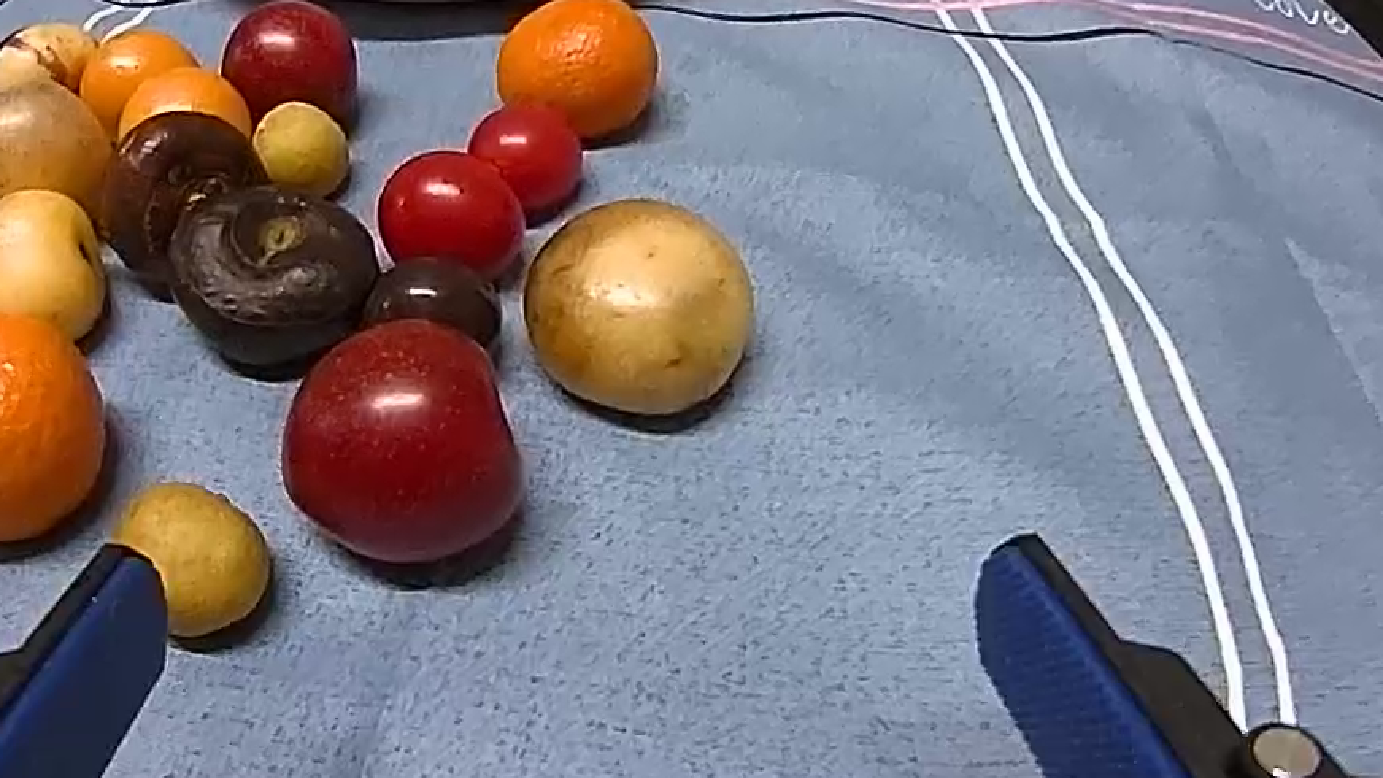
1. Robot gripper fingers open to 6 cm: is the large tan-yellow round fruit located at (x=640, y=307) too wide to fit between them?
No.
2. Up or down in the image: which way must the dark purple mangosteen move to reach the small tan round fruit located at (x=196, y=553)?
down
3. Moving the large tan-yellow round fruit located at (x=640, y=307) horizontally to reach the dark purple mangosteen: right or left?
left
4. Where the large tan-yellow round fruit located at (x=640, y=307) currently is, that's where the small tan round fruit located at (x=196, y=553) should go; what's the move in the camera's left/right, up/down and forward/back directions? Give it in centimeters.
right: 7.5, up: 4.0, forward: 3.5
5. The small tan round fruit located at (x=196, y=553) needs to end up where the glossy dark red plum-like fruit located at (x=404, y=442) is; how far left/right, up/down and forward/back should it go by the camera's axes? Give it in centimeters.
right: 3.6, up: 2.0, forward: 0.2
